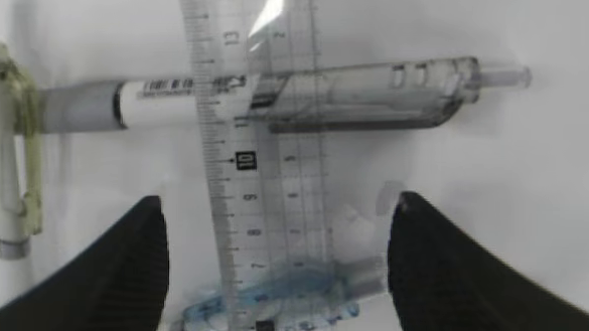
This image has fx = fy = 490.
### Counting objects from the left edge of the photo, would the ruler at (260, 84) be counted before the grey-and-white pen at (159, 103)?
no

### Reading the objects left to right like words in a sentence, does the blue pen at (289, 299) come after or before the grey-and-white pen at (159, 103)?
after

